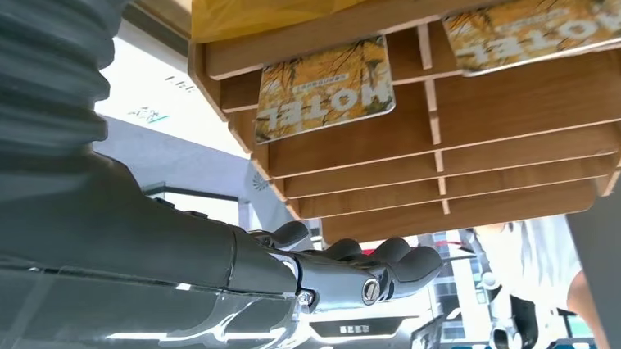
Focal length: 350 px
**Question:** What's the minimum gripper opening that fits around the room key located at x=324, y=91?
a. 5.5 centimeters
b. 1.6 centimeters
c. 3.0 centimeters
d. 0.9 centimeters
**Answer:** a.

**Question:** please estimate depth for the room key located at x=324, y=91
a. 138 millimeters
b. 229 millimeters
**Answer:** a.

